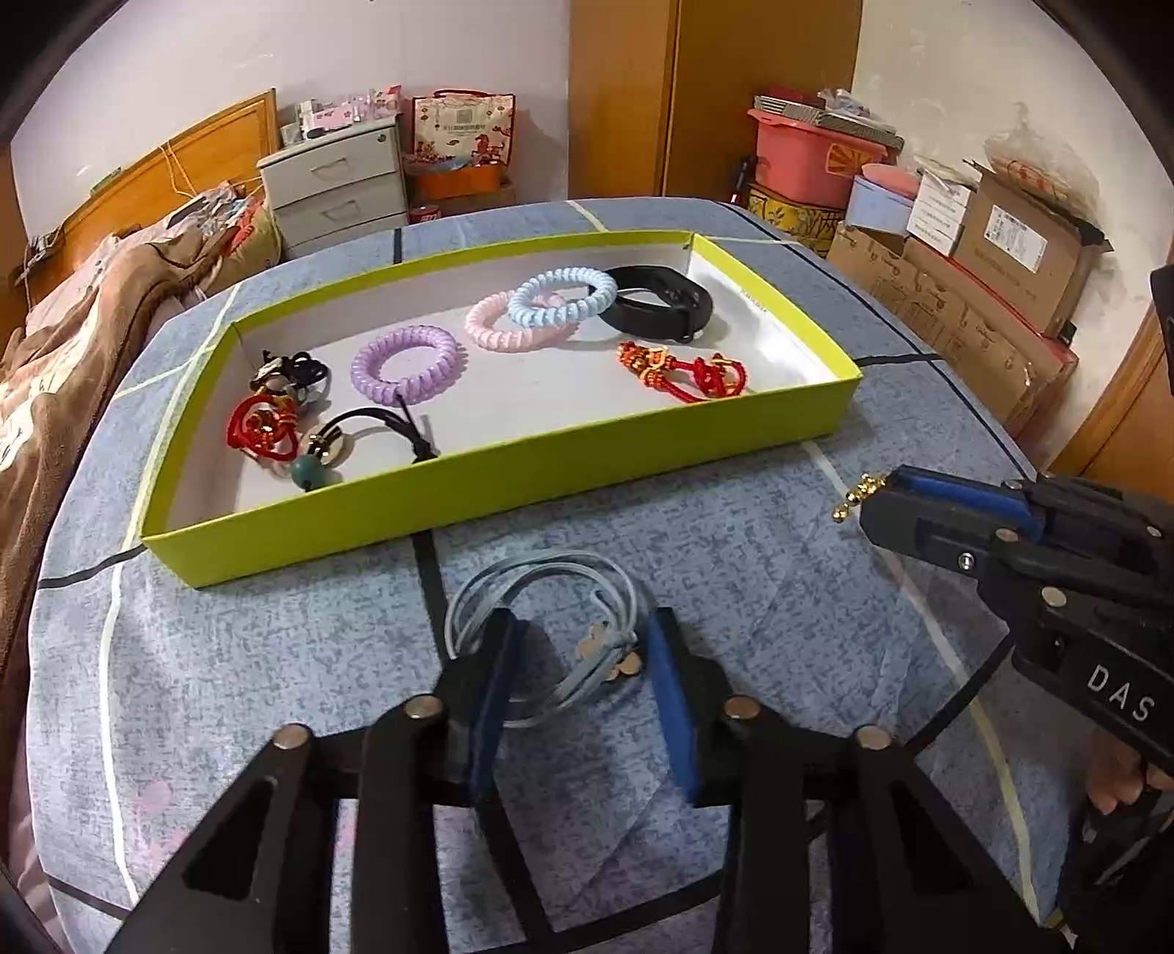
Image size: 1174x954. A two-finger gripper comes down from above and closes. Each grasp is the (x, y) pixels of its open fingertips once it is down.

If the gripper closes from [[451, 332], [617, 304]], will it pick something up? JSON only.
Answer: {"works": true}

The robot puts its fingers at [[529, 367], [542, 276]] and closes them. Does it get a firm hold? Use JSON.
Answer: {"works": false, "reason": "blocked"}

